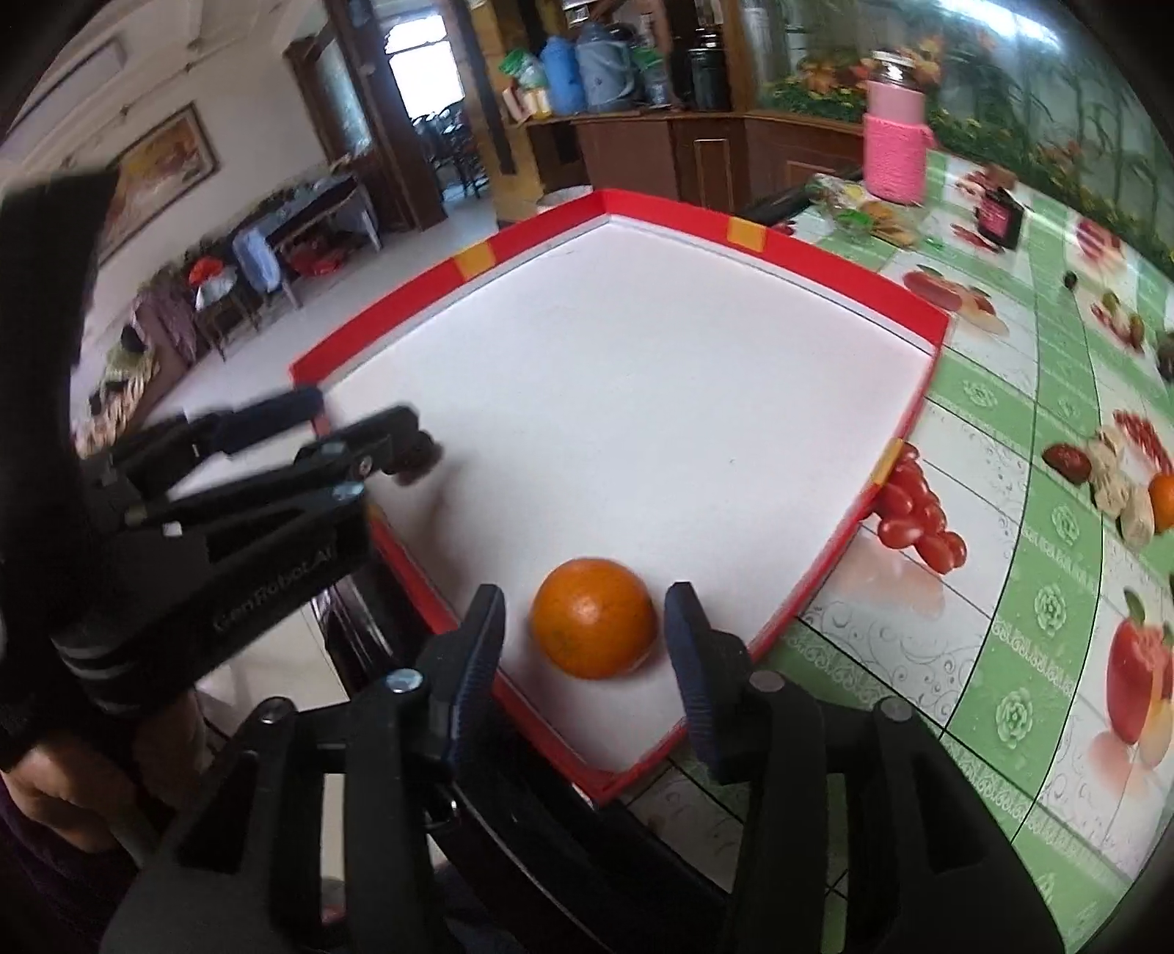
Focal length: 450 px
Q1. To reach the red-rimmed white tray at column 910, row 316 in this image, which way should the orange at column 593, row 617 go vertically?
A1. Up.

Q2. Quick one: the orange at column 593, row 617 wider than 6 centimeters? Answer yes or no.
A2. No.

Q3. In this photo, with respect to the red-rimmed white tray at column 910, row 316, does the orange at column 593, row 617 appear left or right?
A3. Left.

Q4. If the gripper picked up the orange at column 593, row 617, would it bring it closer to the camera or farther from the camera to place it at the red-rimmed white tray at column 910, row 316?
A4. Farther.

